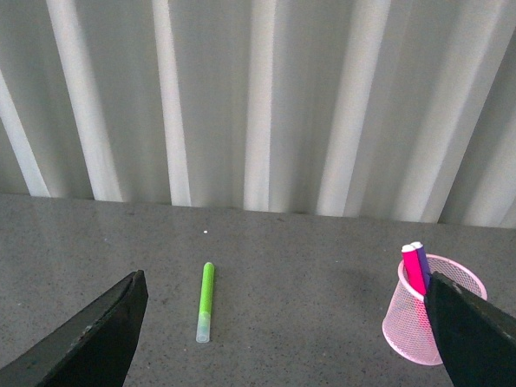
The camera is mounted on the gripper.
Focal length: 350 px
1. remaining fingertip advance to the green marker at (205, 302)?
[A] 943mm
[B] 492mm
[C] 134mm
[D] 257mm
D
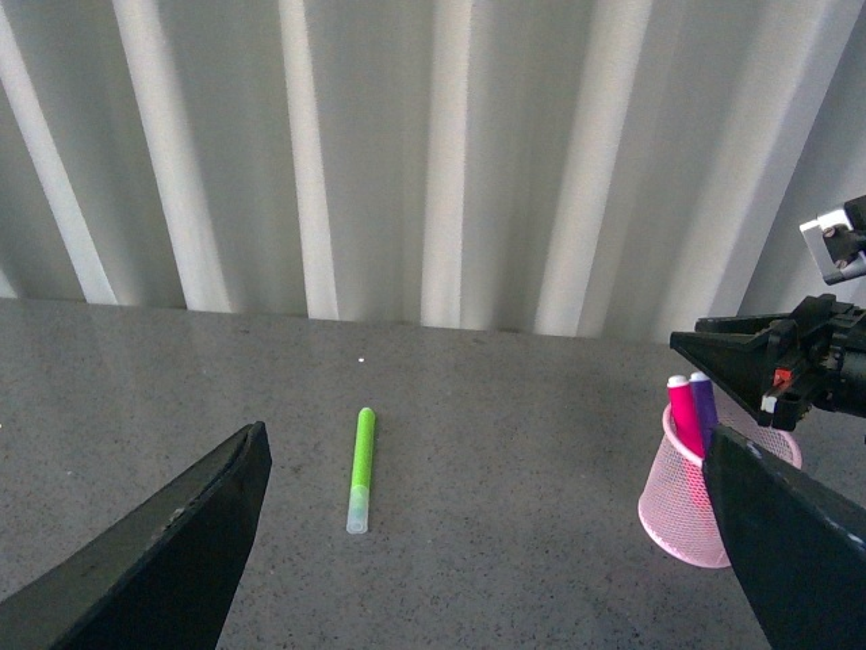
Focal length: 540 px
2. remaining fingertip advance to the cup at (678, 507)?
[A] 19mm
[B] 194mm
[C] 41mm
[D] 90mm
B
